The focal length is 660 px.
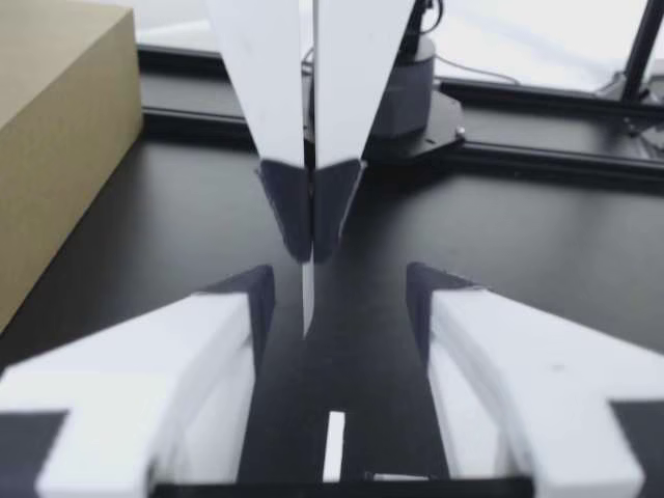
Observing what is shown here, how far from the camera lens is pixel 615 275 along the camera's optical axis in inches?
20.65

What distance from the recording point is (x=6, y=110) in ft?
1.347

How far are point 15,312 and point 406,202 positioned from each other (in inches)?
12.52

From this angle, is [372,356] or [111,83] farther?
[111,83]

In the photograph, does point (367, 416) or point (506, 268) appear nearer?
point (367, 416)

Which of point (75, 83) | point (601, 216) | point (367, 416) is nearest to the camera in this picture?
point (367, 416)

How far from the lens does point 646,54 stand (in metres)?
0.755

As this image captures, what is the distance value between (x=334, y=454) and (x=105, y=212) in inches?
11.45

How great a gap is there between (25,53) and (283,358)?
0.962 feet

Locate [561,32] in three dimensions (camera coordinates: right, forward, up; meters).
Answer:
(0.279, 0.881, 0.284)

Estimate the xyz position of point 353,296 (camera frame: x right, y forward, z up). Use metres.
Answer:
(0.000, 0.480, -0.037)

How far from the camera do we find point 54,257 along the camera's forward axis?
487mm

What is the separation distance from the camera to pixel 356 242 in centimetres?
53.2

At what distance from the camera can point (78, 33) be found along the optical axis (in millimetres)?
522

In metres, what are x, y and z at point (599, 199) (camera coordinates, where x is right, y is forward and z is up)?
(0.229, 0.615, 0.043)

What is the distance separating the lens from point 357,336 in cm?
44.8

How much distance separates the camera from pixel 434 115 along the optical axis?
0.676m

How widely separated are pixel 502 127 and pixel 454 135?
10.3 centimetres

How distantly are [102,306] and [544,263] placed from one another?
1.097 feet

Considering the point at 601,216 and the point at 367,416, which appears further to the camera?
the point at 601,216

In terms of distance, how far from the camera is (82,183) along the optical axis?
0.523 m

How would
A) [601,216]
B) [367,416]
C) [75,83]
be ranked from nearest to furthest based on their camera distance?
[367,416] → [75,83] → [601,216]

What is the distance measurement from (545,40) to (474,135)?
0.931ft
